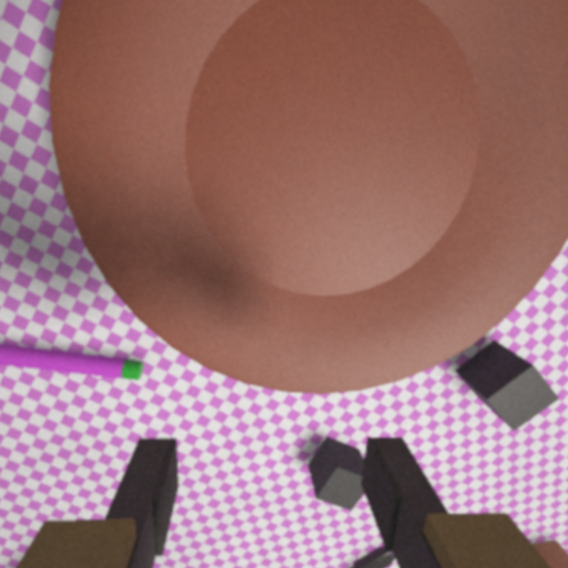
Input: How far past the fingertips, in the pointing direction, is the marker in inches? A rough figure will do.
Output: Approx. 3 inches.
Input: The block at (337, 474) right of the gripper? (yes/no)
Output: Yes.
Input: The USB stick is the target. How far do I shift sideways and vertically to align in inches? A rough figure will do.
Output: Right by 3 inches, then down by 8 inches.
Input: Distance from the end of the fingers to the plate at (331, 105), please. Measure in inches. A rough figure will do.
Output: Approx. 6 inches.
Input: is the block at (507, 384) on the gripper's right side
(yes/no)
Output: Yes.
